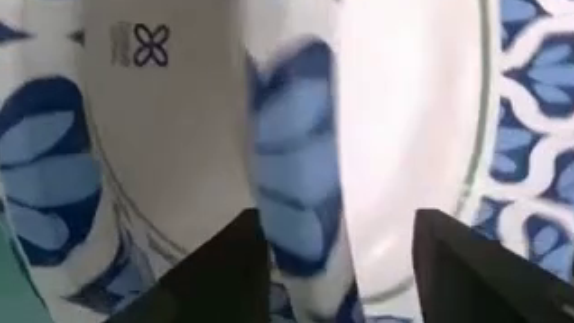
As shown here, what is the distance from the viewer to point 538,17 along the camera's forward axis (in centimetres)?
17.2

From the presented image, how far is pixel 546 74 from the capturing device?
17.5 centimetres

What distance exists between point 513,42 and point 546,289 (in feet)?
0.39

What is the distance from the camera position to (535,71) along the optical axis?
0.17 meters

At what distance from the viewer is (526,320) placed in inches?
2.61

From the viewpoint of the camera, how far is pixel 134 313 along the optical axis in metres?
0.07

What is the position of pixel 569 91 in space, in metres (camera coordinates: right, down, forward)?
(0.085, -0.021, 0.174)

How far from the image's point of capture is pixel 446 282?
0.09 meters

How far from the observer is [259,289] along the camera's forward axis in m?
0.09

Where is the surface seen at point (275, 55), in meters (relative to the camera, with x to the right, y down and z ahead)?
(-0.001, -0.013, 0.072)

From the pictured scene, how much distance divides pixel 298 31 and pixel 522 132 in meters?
0.13

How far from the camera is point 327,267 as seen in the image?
0.08 metres

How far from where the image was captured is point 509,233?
18.0 cm

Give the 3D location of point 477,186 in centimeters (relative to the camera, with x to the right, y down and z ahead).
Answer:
(5.9, 0.8, 18.1)
